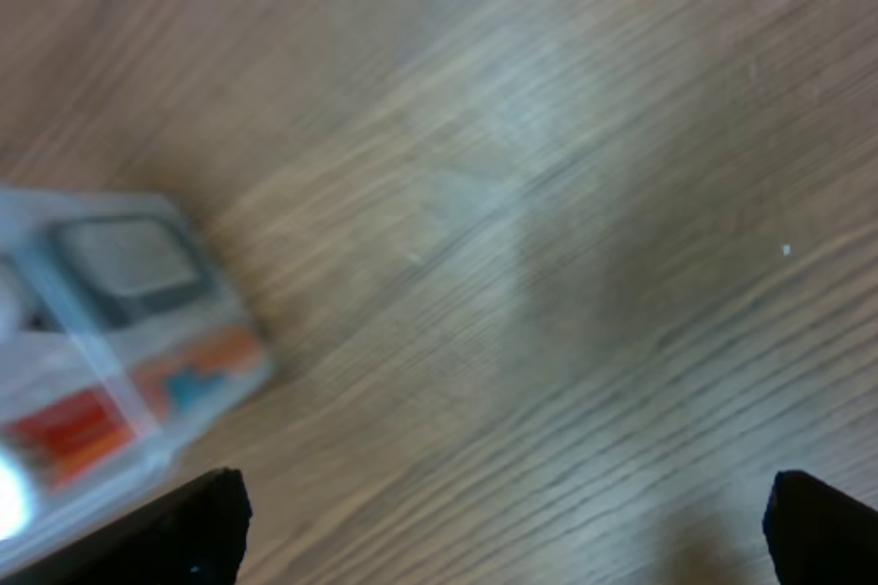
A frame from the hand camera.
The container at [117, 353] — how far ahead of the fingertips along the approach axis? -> about 108 millimeters
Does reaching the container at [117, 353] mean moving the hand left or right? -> left
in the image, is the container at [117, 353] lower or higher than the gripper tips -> higher
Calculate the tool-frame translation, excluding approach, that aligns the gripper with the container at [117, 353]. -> left 147 millimeters, then down 33 millimeters
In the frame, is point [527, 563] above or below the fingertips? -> below
